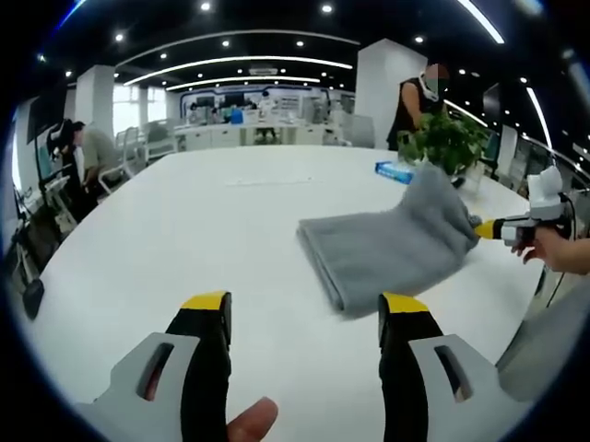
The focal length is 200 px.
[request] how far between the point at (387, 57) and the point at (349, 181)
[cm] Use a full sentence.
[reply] The distance of the point at (387, 57) from the point at (349, 181) is about 362.7 centimetres.
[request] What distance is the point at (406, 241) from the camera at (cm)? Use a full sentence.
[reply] The estimated depth of the point at (406, 241) from the camera is 30.4 centimetres.
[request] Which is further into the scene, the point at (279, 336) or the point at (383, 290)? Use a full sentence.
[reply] Comparing the point at (383, 290) and the point at (279, 336), the more distant object is the point at (383, 290).
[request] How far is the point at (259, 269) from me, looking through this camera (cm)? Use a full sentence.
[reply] The estimated depth of the point at (259, 269) from the camera is 25.0 centimetres.
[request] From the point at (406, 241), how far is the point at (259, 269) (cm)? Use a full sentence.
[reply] The estimated distance from the point at (259, 269) to the point at (406, 241) is 24.3 centimetres.
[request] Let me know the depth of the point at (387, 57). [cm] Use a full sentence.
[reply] The z-distance from the camera to the point at (387, 57) is 244.3 centimetres.
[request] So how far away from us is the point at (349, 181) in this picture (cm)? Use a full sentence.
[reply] From where the picture was taken, the point at (349, 181) is about 57.5 centimetres away.
